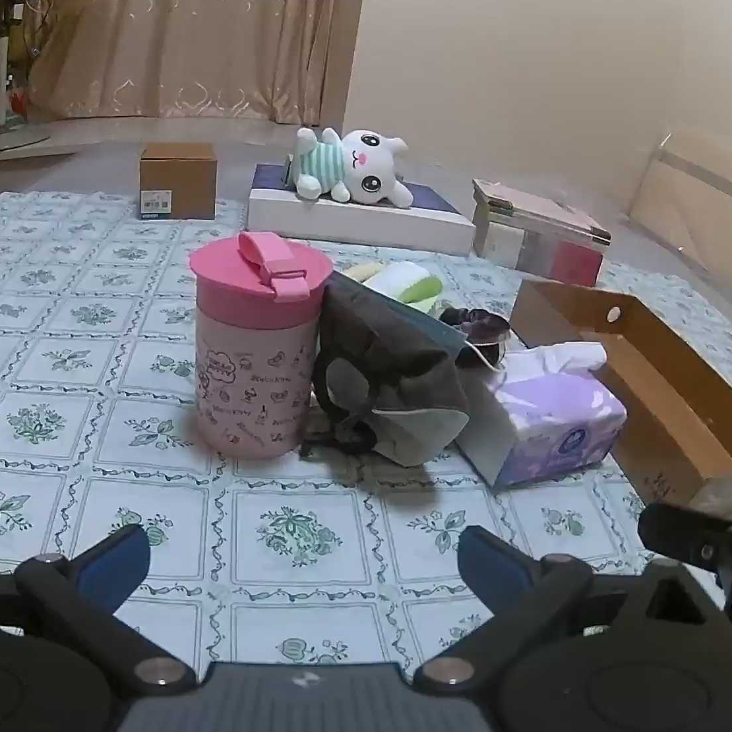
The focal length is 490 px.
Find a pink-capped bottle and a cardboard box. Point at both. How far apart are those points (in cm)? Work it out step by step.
Pink-capped bottle: pixel (260, 285), depth ≈ 27.2 cm
Cardboard box: pixel (177, 173), depth ≈ 67.4 cm
Gap across the image ≈ 33.9 cm
Depth gap = 67.4 − 27.2 = 40.2 cm
Distance = √(gap across the image² + depth gap²) = √(33.9² + 40.2²) = 52.6 cm
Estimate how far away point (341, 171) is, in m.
0.665
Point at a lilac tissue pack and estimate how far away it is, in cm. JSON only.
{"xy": [543, 417], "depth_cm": 31.6}
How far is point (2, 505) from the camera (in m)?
0.277
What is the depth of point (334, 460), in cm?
35.6
